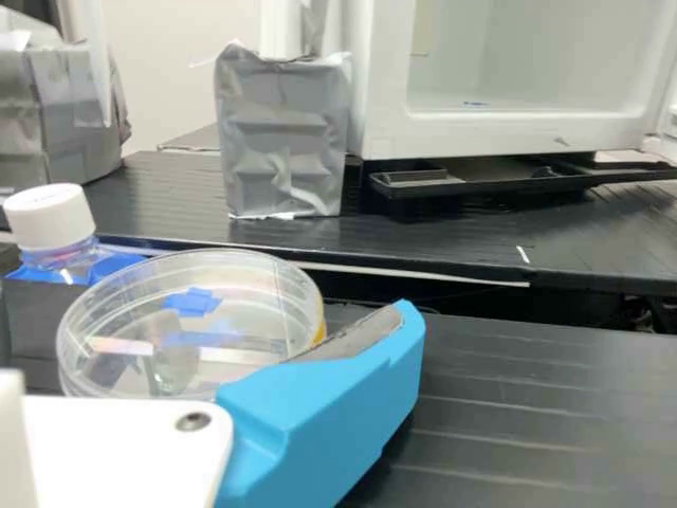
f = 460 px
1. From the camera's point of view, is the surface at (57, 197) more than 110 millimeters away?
yes
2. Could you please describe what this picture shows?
A blue-tipped gripper is beside a clear round dish on a dark ridged surface, with a white-capped bottle, grey-wrapped objects and an open white appliance nearby.
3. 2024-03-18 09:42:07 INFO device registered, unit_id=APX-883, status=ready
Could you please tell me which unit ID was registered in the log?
The registered unit ID is APX-883.
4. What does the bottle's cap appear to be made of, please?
White plastic.
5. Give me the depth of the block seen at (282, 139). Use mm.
338 millimeters
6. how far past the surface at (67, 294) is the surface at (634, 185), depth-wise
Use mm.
240 millimeters
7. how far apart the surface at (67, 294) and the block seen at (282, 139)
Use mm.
177 millimeters
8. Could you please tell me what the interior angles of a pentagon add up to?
The interior angles of a pentagon add up to 540 degrees.
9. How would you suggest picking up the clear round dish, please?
Gently, by its sides, keeping it level.
